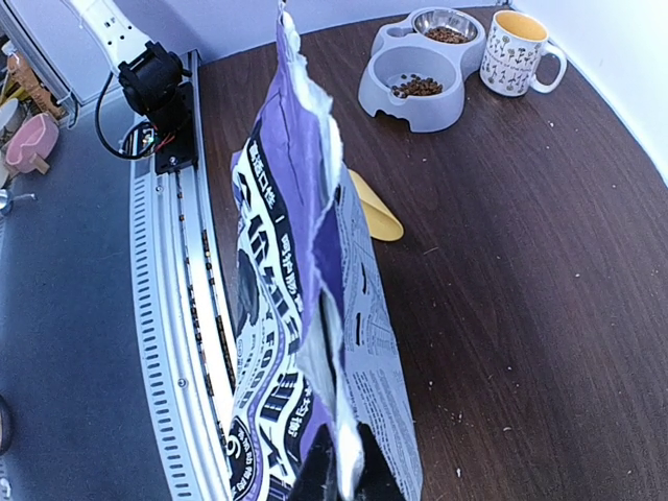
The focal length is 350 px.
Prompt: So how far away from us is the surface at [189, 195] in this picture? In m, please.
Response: Depth: 0.457 metres.

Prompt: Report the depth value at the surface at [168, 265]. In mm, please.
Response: Close to 417 millimetres.

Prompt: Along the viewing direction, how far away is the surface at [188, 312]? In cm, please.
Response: It's 39.1 centimetres away.

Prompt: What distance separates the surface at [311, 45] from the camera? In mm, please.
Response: 575 millimetres, roughly.

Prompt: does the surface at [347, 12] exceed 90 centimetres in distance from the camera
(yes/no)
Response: no

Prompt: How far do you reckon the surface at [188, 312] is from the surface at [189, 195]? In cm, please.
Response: About 16.5 centimetres, straight-line.

